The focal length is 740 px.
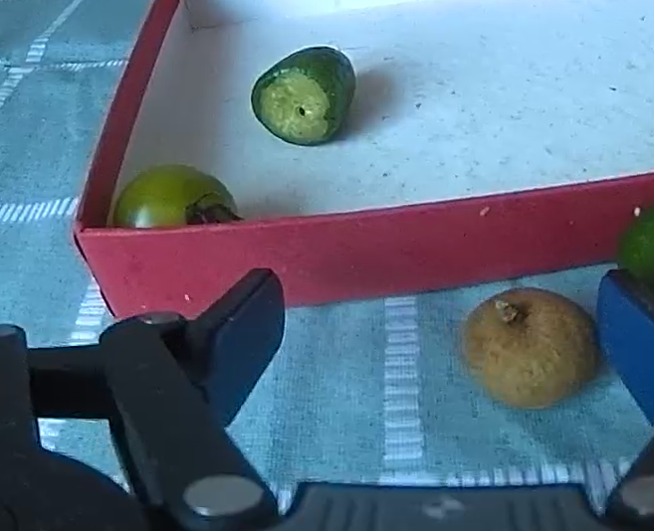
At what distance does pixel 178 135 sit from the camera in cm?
26.2

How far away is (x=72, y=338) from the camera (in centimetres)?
20.4

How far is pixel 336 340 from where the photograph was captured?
0.191 metres

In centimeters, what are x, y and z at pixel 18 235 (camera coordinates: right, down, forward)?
(-10.6, -0.6, 24.0)

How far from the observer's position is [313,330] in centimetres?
19.5

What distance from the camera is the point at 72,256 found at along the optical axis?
228mm

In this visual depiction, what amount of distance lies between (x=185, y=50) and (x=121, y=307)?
149mm

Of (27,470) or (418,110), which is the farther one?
(418,110)

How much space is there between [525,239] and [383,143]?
79 mm

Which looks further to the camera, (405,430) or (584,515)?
(405,430)

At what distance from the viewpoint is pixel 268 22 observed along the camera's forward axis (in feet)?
1.057

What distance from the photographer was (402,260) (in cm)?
18.4

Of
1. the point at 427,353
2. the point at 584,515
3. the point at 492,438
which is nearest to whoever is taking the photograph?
the point at 584,515

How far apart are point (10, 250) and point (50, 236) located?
0.049 feet

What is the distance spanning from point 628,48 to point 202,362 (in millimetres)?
239

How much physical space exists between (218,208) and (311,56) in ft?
0.244

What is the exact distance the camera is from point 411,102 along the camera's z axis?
260 mm

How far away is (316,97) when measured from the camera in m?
0.232

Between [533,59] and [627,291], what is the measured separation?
0.180 m

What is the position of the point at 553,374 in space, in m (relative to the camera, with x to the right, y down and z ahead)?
(0.048, 0.025, 0.156)

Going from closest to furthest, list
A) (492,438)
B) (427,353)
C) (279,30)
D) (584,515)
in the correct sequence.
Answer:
1. (584,515)
2. (492,438)
3. (427,353)
4. (279,30)

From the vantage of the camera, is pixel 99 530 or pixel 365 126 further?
pixel 365 126

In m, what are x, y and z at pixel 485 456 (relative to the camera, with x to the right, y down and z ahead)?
(0.033, 0.044, 0.159)
